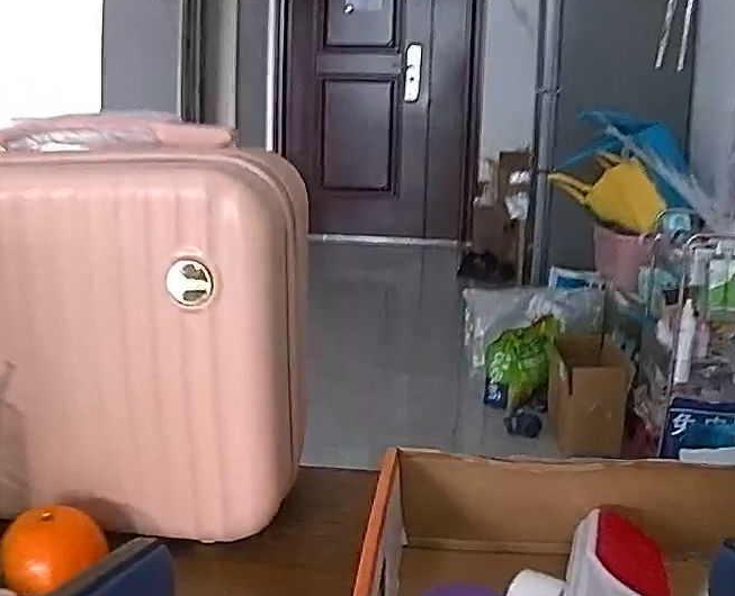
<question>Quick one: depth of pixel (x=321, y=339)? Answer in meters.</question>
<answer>3.314</answer>
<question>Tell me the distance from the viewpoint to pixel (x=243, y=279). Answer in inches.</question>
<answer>17.7</answer>
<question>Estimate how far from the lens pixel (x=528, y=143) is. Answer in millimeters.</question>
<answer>4567</answer>
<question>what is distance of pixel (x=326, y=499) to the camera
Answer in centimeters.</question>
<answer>56.9</answer>
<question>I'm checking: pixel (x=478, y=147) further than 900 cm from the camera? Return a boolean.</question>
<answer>false</answer>
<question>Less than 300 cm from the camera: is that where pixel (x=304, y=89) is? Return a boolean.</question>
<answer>false</answer>
